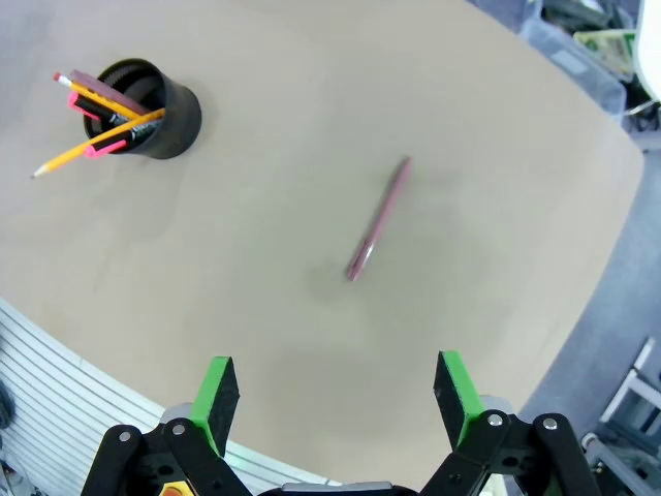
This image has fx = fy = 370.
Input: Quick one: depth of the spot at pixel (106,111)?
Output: 26.9 cm
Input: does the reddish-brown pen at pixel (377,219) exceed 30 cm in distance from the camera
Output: yes
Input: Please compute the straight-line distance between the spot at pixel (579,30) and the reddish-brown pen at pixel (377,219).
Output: 140.5 cm
